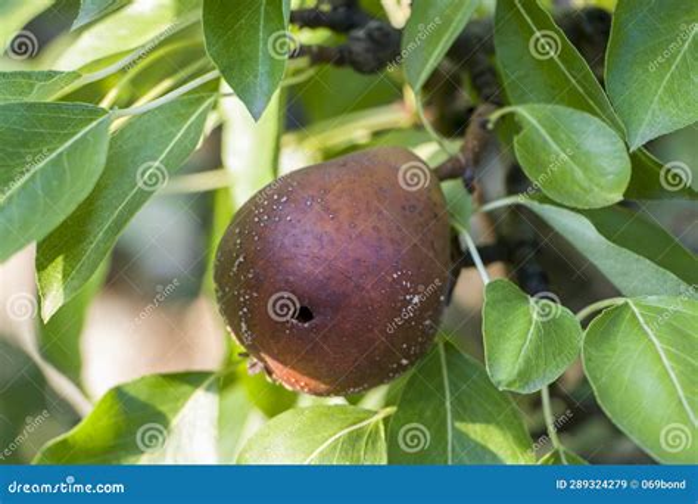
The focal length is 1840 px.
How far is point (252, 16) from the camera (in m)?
0.460
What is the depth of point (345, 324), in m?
0.467
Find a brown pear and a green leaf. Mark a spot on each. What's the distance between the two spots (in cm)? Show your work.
Brown pear: pixel (339, 271), depth: about 46.4 cm
Green leaf: pixel (120, 195), depth: about 47.4 cm
Offset in the image plane: about 6.0 cm
Depth offset = 47.4 - 46.4 = 1.0 cm
Distance = sqrt(offset in the image plane^2 + depth offset^2) = sqrt(6.0^2 + 1.0^2) = 6.1 cm
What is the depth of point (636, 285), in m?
0.480
